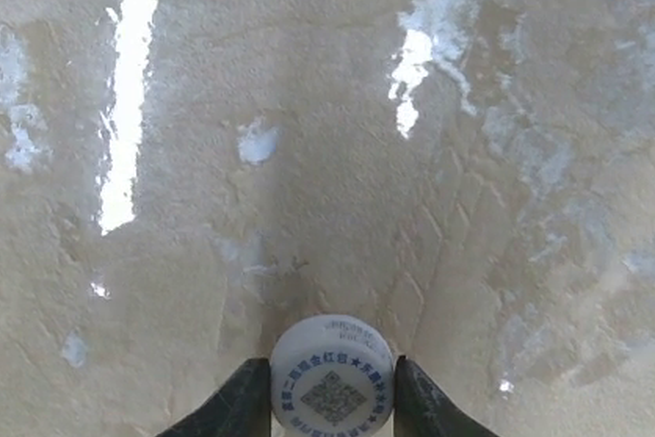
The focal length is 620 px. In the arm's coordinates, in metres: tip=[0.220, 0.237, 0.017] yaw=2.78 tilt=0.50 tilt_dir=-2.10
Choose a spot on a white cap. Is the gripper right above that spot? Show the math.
White cap: at (332, 395)
Going straight down, the gripper lands at: (332, 373)
Error right in the image ≈ -0.001 m
Error up in the image ≈ 0.001 m
Image right, in the arm's axes = (cos(yaw), sin(yaw)) = (cos(2.78), sin(2.78)) = (-0.935, 0.354)
Image up, in the arm's axes = (-sin(yaw), cos(yaw)) = (-0.354, -0.935)
Move = error right × image right + error up × image up = -0.001 × (-0.935, 0.354) + 0.001 × (-0.354, -0.935) = (0.001, -0.001) m
Goal = tip + move = (0.220, 0.237) + (0.001, -0.001) = (0.221, 0.236) m
Length of the move = √(0.001² + (-0.001)²) = 0.001 m
Lined up (within 0.02 m)? 0.001 < 0.02, so yes
